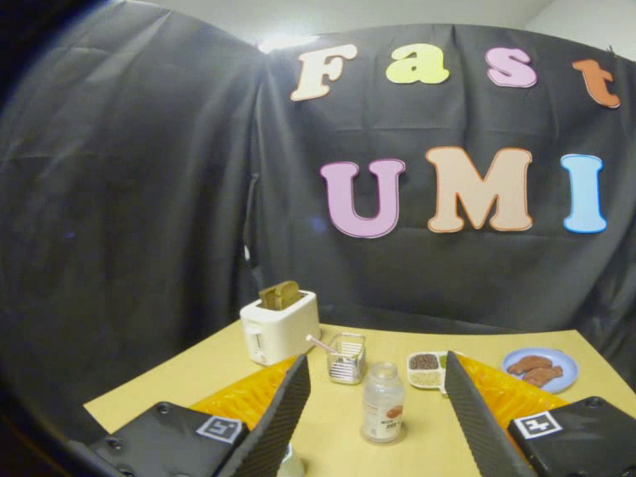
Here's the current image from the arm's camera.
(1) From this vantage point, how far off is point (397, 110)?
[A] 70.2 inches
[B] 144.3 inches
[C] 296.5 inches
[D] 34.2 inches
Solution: D
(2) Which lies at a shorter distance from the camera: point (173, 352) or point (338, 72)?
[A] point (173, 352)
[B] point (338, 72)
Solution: A
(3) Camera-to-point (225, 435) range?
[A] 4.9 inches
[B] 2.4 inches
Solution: B
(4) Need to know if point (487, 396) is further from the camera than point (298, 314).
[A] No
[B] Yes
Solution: A
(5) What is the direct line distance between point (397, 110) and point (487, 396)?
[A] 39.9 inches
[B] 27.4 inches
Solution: A
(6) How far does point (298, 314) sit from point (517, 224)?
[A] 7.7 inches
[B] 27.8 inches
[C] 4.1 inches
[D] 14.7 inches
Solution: B
